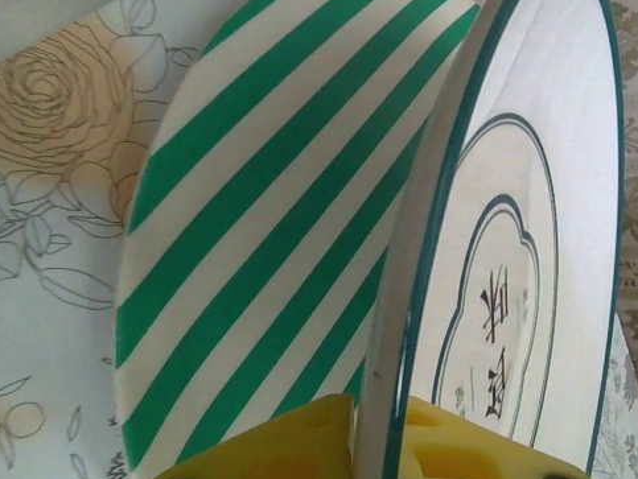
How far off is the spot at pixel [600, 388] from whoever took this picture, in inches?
8.1 in
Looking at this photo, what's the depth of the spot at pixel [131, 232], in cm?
11.7 cm
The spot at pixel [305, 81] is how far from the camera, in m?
0.153 m
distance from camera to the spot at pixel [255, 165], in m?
0.142 m
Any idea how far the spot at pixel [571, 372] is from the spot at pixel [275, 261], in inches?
5.3 in
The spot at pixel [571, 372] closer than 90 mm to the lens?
No
